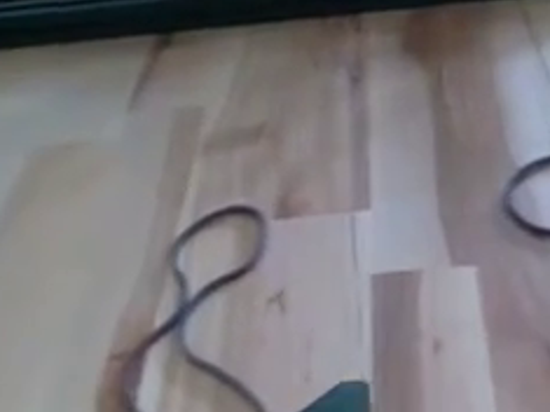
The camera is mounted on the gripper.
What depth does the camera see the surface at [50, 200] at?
Roughly 396 millimeters
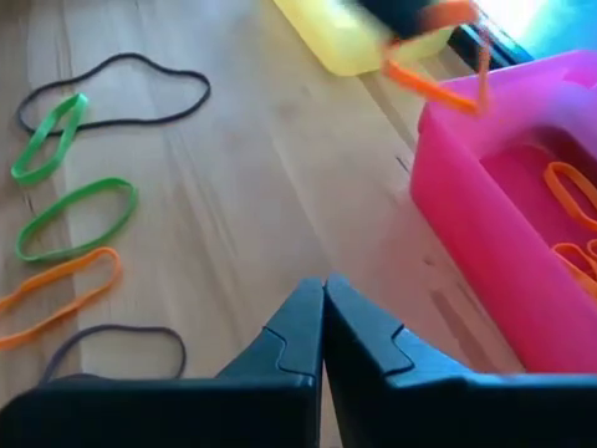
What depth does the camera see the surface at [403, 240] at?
Roughly 237 millimeters
